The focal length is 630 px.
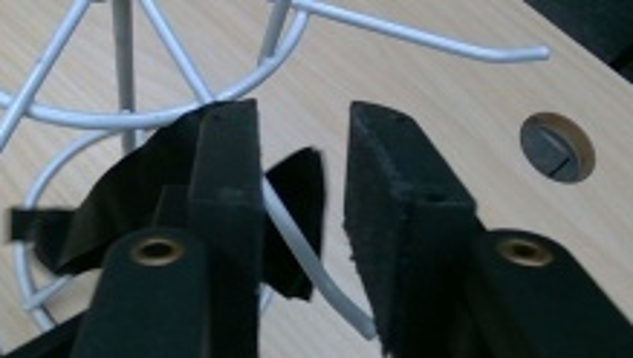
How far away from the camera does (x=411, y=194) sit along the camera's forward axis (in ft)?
0.260

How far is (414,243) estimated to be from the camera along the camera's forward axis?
0.260ft

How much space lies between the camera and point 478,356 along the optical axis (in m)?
0.076

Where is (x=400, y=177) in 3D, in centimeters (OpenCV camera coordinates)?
(1.1, 0.0, 8.3)

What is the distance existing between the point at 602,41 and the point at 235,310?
1374 mm

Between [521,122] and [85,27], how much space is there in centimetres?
27.9

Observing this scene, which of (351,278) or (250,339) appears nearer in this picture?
(250,339)

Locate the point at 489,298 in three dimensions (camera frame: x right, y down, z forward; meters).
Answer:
(0.018, 0.012, 0.069)

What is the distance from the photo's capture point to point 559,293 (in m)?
0.068

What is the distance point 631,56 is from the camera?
3.489 ft

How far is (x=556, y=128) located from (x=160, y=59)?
0.260 meters

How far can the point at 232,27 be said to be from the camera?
0.390m

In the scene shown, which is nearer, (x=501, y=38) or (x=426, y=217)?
(x=426, y=217)

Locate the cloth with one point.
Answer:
[131, 194]

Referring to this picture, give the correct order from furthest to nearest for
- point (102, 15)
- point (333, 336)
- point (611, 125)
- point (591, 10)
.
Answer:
1. point (591, 10)
2. point (611, 125)
3. point (102, 15)
4. point (333, 336)

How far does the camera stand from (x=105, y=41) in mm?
366

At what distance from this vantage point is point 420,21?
426mm
